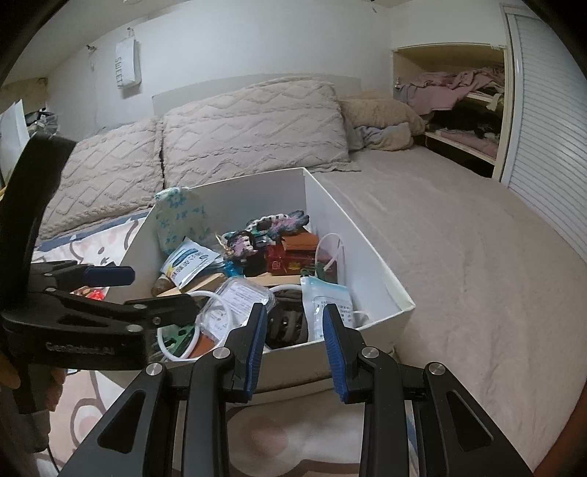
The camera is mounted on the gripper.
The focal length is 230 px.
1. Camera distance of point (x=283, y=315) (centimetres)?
21.7 cm
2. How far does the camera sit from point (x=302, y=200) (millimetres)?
394 mm
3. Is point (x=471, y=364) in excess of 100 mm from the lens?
yes
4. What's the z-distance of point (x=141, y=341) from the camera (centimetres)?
7.5 cm
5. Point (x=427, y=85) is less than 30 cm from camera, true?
no
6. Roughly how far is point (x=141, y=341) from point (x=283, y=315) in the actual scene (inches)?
6.0 in
